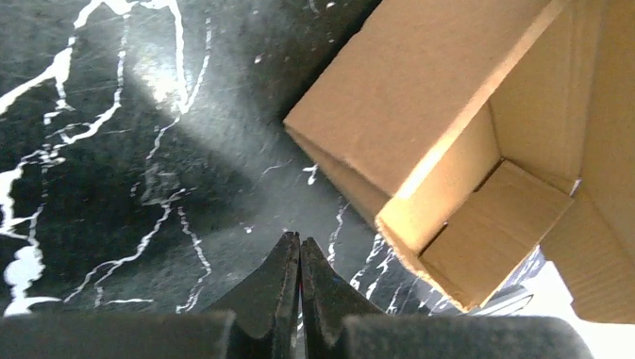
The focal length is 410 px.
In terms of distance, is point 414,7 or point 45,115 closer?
point 45,115

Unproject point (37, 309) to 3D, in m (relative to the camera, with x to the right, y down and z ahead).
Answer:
(-0.083, 0.038, 0.115)

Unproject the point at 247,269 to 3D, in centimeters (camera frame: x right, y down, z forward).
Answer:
(-2.9, 3.8, 17.0)

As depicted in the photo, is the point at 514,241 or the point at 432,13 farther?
the point at 514,241

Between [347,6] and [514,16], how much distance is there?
5.0 cm

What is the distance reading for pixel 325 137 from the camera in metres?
0.123

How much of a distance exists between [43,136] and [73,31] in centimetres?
2.6

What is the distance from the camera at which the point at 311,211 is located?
17.7 cm

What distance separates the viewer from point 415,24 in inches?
5.01

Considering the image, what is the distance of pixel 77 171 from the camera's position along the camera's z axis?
0.104m

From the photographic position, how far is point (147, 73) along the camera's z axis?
10.3cm

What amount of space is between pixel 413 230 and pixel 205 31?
0.600 feet

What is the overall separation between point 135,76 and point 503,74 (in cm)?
9.5

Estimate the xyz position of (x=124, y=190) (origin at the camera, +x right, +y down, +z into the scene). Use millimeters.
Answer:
(-55, 3, 115)

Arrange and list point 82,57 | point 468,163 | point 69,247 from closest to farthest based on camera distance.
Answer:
point 82,57
point 69,247
point 468,163

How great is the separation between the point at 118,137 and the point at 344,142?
0.202 feet

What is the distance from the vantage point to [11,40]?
0.269 ft

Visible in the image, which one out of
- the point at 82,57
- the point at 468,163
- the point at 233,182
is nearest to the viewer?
the point at 82,57

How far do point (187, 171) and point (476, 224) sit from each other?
0.208 meters

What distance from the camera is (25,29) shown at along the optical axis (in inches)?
3.25

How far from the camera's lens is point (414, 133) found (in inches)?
4.32

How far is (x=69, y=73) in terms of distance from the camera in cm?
9.2

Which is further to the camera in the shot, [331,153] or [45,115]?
[331,153]
